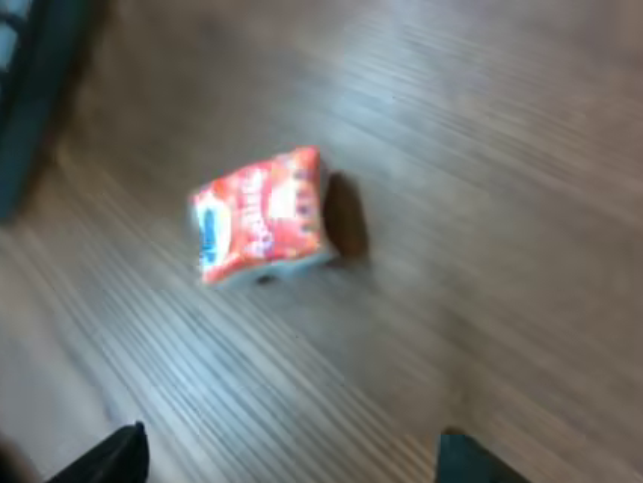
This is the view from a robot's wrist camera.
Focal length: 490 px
Prompt: left or right of the gripper, the red packet?
Response: left

